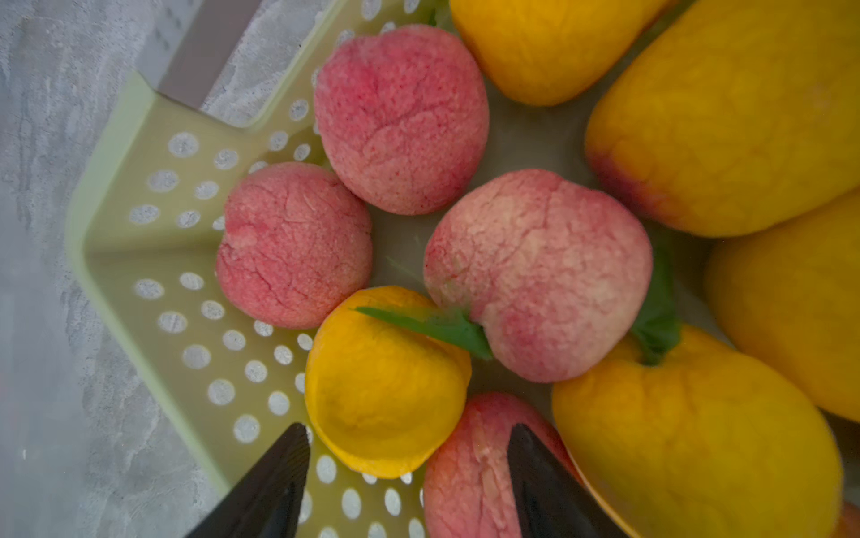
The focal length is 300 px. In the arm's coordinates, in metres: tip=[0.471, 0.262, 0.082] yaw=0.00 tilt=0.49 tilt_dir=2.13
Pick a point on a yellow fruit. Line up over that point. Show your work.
Yellow fruit: pixel (386, 381)
Going straight down, the gripper lands at: (416, 433)
Offset right in the image ≈ -0.009 m
Offset up in the image ≈ 0.016 m
Image right, in the arm's axes = (cos(yaw), sin(yaw)) = (cos(0.00), sin(0.00)) = (1.000, 0.000)
Image up, in the arm's axes = (-sin(yaw), cos(yaw)) = (0.000, 1.000)
Move = offset right × image right + offset up × image up = -0.009 × (1.000, 0.000) + 0.016 × (0.000, 1.000) = (-0.009, 0.016) m
Goal = tip + move = (0.471, 0.262) + (-0.009, 0.016) = (0.462, 0.278) m
Length of the move = √((-0.009)² + 0.016²) = 0.018 m
Lined up already (within 0.02 m)? 0.018 < 0.02, so yes
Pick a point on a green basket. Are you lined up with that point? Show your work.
Green basket: pixel (153, 242)
Going straight down, the gripper lands at: (416, 433)
Offset right in the image ≈ -0.101 m
Offset up in the image ≈ 0.058 m
Image right, in the arm's axes = (cos(yaw), sin(yaw)) = (cos(0.00), sin(0.00)) = (1.000, 0.000)
Image up, in the arm's axes = (-sin(yaw), cos(yaw)) = (0.000, 1.000)
Move = offset right × image right + offset up × image up = -0.101 × (1.000, 0.000) + 0.058 × (0.000, 1.000) = (-0.101, 0.058) m
Goal = tip + move = (0.471, 0.262) + (-0.101, 0.058) = (0.370, 0.320) m
Length of the move = √((-0.101)² + 0.058²) = 0.116 m
Lined up (within 0.02 m)? 0.116 ≥ 0.02, so no
